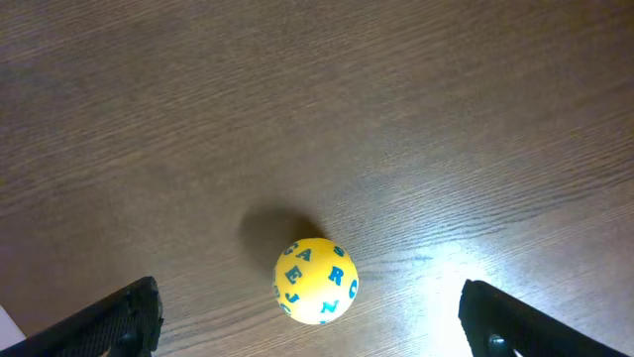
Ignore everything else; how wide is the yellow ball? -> ~6.3 centimeters.
